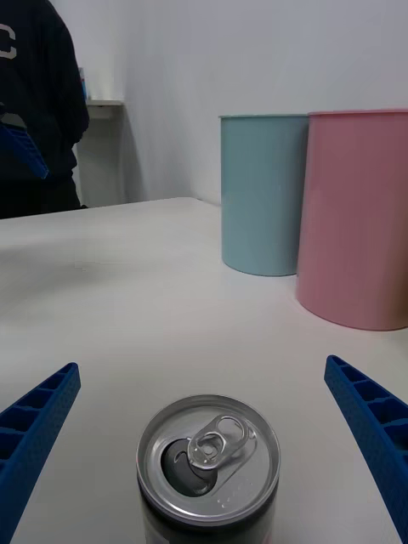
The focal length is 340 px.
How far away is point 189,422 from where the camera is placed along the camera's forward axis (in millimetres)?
136

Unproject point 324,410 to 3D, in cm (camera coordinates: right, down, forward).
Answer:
(10.0, 11.0, 26.7)

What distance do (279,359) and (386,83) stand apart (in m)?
0.422

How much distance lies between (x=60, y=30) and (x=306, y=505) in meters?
1.101

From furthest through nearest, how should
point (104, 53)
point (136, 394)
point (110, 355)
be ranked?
point (104, 53) → point (110, 355) → point (136, 394)

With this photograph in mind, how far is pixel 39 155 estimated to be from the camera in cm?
39.7

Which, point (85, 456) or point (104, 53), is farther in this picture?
point (104, 53)

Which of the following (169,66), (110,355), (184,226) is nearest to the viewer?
(110,355)

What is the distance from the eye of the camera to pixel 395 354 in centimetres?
33.0

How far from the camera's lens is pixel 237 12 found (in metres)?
0.696

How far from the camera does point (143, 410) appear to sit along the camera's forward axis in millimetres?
269

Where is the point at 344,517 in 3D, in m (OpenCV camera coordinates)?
(0.085, 0.143, 0.194)

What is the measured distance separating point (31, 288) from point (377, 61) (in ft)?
1.930

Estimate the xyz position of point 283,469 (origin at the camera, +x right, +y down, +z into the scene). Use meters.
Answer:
(0.056, 0.131, 0.222)

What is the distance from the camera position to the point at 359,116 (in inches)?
11.57

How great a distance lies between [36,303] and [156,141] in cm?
92.9

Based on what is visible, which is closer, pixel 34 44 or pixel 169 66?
pixel 34 44

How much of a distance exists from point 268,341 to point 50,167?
855 millimetres

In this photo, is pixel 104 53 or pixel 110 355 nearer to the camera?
pixel 110 355

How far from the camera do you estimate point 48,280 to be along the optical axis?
0.497 meters

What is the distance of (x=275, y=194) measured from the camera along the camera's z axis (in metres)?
0.441

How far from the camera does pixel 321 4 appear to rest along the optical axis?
525 millimetres

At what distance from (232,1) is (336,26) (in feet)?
1.014
